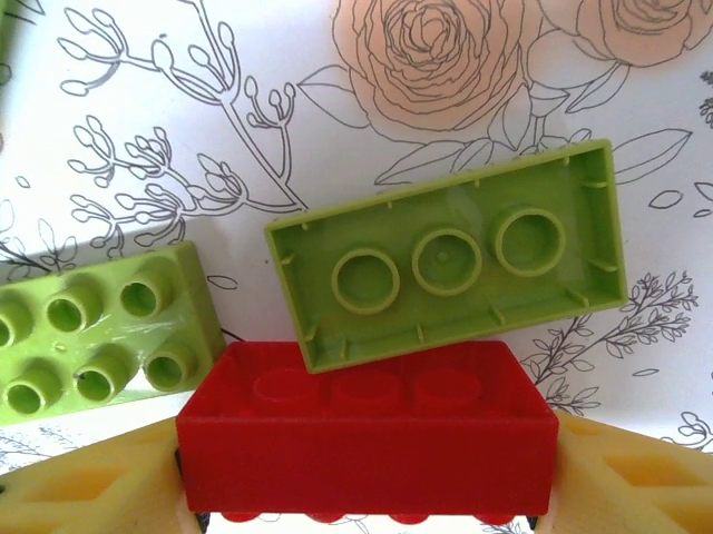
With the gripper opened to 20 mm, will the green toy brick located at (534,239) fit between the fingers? no
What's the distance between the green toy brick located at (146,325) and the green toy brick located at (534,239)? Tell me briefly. Best guess: 81 mm.
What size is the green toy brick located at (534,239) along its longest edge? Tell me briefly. 63 mm, roughly.
